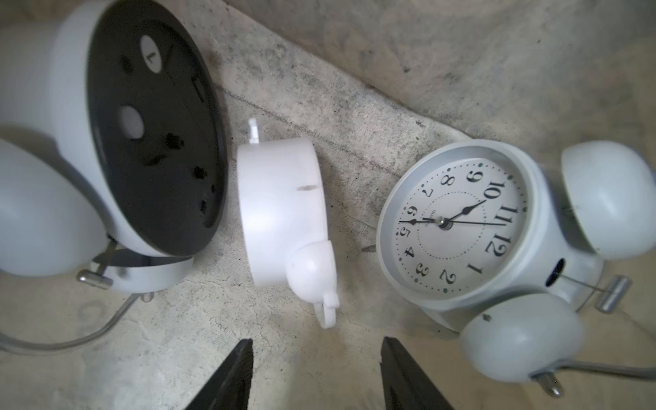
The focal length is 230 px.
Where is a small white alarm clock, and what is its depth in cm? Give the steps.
Position in the image: (282, 209)
Edge pixels: (243, 231), (326, 217)
Size in pixels = sqrt((326 - 243)**2 + (231 - 217)**2) = 84 px
Physical size ~ 4.1 cm
Depth = focal length * physical size / size in pixels = 230 * 4.1 / 84 = 11.2 cm
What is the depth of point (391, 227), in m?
0.18
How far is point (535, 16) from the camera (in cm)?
9.9
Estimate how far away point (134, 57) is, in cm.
9.5
